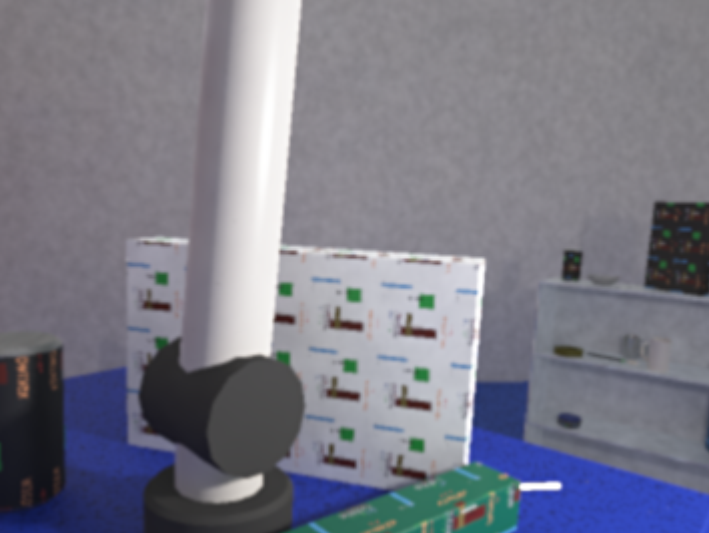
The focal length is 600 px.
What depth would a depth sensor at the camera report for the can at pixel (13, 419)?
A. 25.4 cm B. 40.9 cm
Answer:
B. 40.9 cm
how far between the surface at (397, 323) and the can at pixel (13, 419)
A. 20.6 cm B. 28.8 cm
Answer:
B. 28.8 cm
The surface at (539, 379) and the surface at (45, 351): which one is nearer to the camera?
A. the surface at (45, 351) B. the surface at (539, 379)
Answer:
A. the surface at (45, 351)
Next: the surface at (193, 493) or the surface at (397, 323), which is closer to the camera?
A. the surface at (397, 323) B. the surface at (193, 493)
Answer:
B. the surface at (193, 493)
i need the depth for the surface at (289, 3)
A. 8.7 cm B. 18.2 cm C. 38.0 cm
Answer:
C. 38.0 cm
